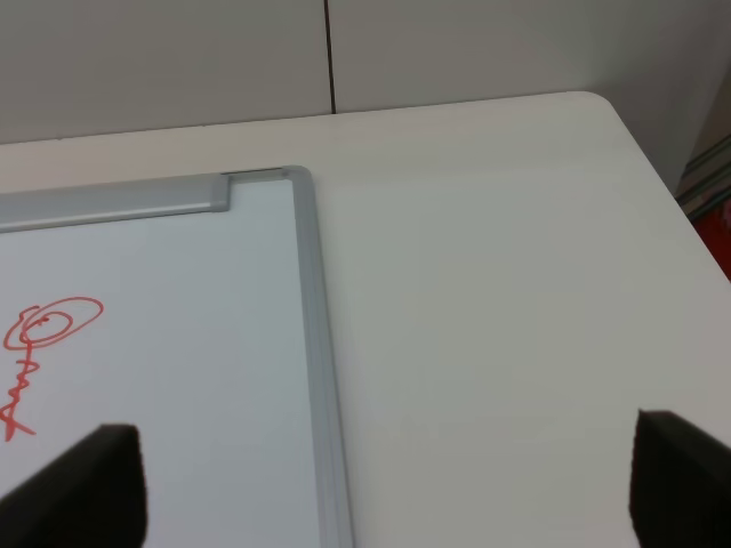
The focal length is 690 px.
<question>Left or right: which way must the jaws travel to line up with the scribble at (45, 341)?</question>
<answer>Left</answer>
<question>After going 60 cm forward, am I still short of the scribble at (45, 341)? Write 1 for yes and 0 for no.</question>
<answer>0</answer>
